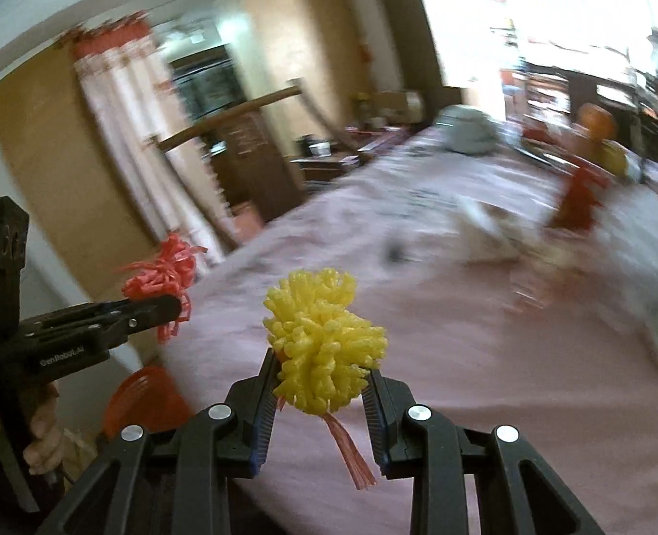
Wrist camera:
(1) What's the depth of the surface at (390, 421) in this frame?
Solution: 7.3 cm
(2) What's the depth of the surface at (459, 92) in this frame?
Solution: 188.8 cm
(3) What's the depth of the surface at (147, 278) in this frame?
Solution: 18.2 cm
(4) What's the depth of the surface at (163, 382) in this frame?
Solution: 56.8 cm
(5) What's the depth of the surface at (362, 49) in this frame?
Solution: 209.8 cm
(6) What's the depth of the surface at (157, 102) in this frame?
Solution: 122.2 cm
